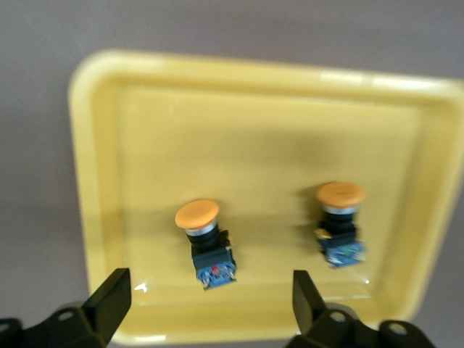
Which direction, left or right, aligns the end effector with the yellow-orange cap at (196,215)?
left
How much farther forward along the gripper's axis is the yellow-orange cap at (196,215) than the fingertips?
8.1 centimeters
